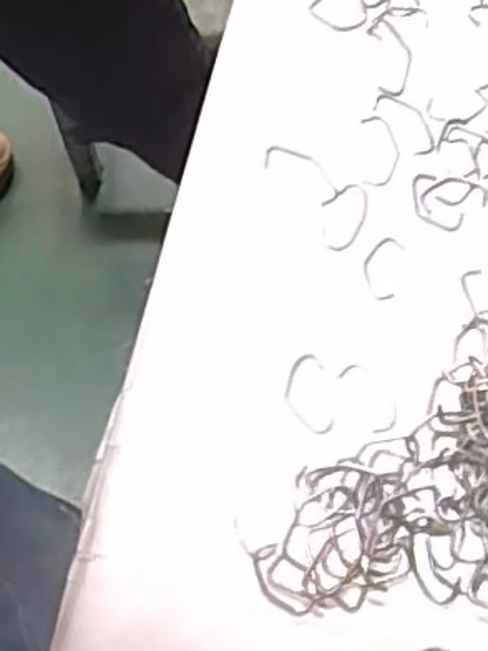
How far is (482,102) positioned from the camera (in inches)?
18.28

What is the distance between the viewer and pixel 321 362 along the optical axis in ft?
1.408

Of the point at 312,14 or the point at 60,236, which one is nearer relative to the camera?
the point at 312,14

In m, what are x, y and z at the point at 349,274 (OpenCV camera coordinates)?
(0.049, -0.024, 0.444)

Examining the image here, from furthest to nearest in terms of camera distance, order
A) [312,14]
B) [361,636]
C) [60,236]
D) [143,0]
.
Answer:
[60,236]
[143,0]
[312,14]
[361,636]

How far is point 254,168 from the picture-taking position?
0.457 meters

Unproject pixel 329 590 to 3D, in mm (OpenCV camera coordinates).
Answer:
(36, 109, 399)

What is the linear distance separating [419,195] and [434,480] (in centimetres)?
13.6

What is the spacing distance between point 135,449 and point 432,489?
0.129 m

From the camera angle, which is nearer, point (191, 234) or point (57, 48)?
point (191, 234)

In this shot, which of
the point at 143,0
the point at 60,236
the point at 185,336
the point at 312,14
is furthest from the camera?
the point at 60,236

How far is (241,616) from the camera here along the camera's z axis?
39.9 cm

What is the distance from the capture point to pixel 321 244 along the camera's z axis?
1.469ft

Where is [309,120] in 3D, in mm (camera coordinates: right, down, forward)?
(32, -99, 462)

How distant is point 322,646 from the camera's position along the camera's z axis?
394 millimetres

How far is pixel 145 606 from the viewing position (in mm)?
401

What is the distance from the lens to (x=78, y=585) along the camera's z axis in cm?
40.9

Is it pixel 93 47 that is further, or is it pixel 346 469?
pixel 93 47

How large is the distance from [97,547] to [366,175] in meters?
0.207

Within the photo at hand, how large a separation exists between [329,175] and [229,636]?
21.1cm

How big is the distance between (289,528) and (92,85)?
1.971 ft

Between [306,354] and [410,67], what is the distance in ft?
0.519

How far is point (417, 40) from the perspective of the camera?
1.570 feet
